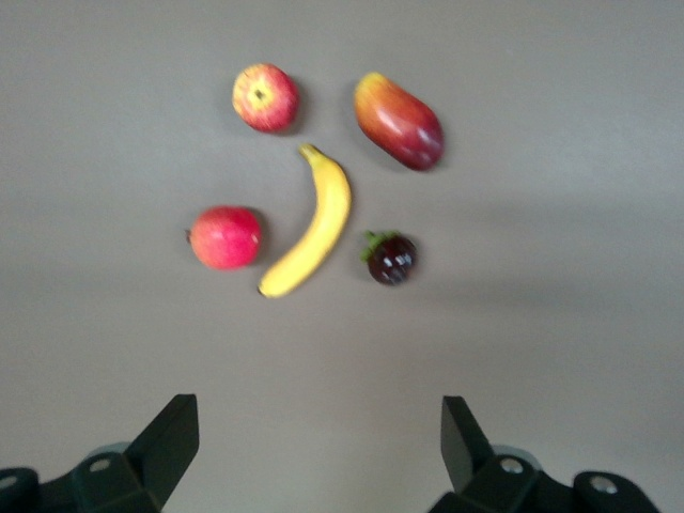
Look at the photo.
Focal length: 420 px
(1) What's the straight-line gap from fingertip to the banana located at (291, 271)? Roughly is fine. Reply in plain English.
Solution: Around 13 in, I'd say.
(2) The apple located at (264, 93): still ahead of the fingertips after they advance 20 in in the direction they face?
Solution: No
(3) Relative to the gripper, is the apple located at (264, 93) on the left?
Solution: Yes
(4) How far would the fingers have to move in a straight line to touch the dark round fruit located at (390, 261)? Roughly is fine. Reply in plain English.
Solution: Approximately 12 in.
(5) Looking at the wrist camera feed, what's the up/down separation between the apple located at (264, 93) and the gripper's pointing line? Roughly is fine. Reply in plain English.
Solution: Move 8 in up.
